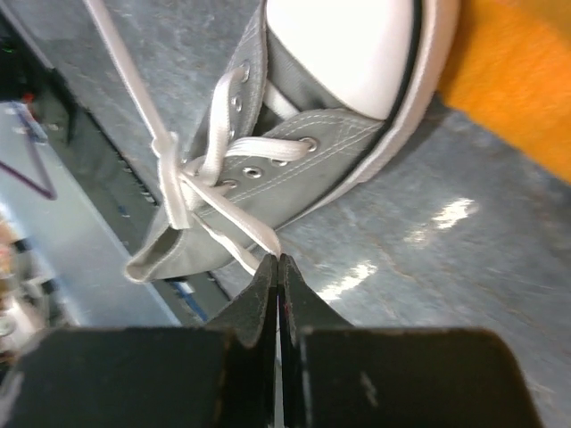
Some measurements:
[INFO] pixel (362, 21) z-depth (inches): 4.7
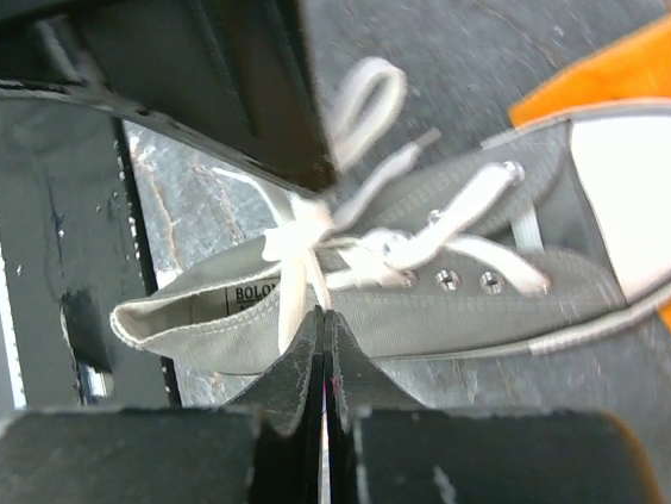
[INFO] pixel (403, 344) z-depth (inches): 7.7
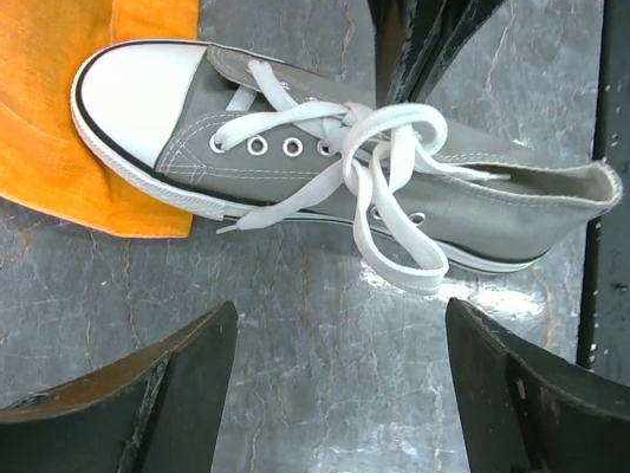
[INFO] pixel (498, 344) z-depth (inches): 4.1
